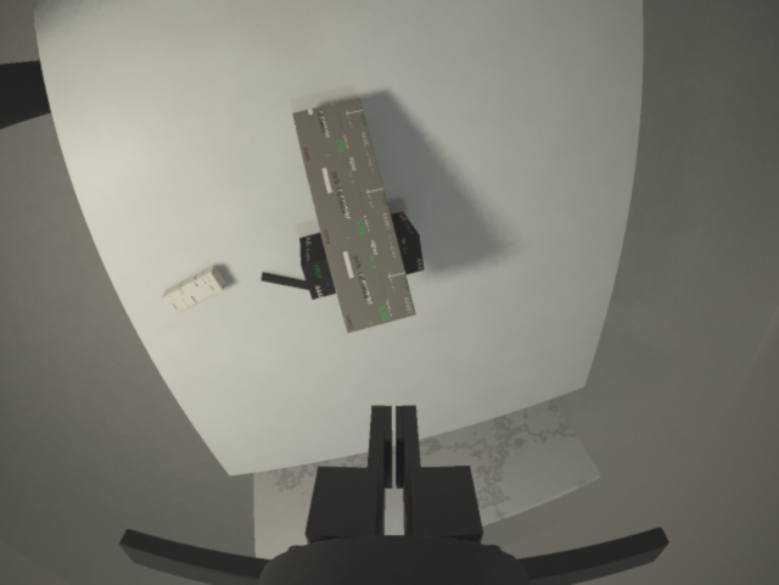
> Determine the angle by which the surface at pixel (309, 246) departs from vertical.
~0 degrees
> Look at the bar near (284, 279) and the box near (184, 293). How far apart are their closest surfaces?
~4.1 cm
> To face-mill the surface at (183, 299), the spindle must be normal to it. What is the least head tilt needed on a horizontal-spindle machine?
~90 degrees
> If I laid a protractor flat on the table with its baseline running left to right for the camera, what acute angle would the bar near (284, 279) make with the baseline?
~21 degrees
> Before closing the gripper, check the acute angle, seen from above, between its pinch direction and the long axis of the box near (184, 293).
~19 degrees
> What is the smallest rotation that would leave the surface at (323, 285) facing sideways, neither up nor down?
~90 degrees
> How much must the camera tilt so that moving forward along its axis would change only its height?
~35 degrees
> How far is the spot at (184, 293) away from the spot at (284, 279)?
~11.5 cm
